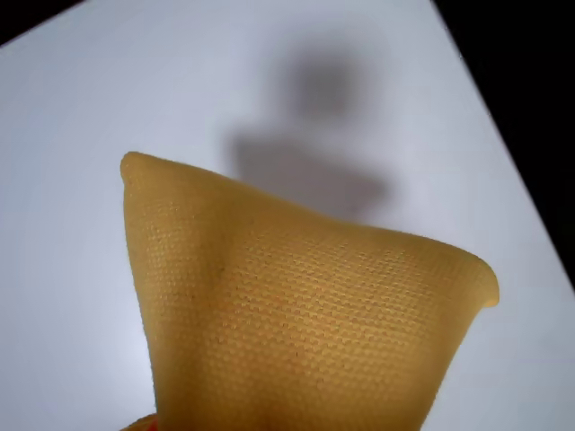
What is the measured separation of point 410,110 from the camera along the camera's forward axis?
0.18 meters

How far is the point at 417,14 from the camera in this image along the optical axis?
0.586 feet

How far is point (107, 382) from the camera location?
161 millimetres

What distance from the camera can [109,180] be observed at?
0.521ft

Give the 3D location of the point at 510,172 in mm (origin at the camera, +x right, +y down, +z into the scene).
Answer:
(139, -29, 193)

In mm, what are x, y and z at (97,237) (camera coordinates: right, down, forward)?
(-95, 9, 159)

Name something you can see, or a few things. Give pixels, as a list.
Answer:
- bag (296,323)

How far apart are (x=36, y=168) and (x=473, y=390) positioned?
0.28 meters

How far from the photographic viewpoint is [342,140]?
6.88 inches

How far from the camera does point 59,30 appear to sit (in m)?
0.15

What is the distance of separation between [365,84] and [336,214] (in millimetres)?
74

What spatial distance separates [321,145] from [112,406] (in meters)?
0.18

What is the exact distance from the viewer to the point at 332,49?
0.17 m

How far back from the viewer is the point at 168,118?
162 mm

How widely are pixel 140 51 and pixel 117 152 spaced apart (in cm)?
5.3
